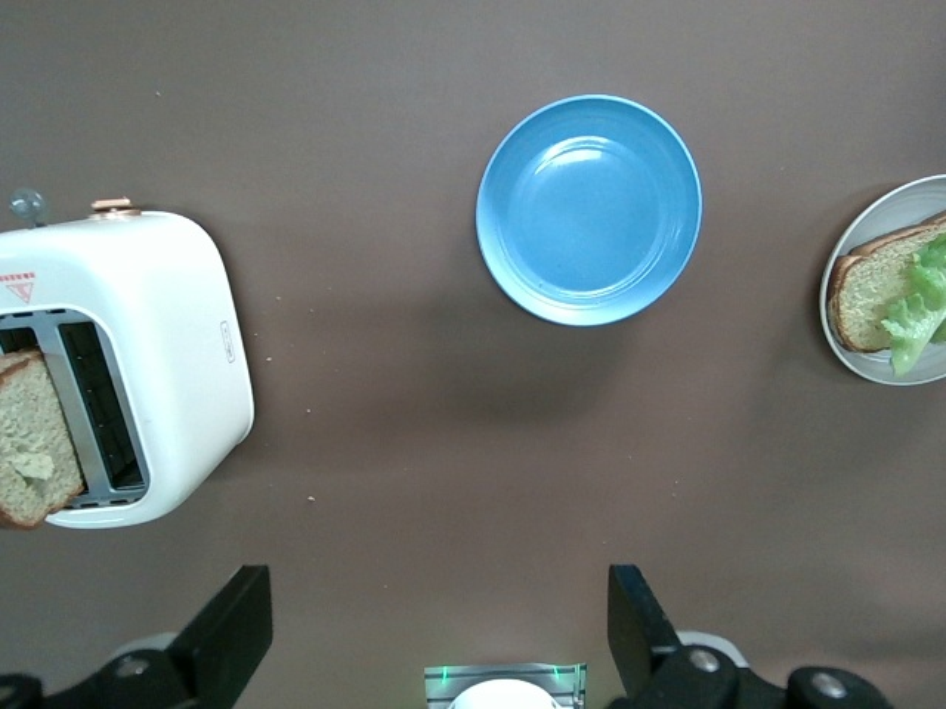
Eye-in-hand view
If you were moving the white toaster instead, would you move it left or right, as the camera sees it, to put it dead centre?
right

Suppose the right side of the image were blacked out. Would the white toaster be hidden?
no

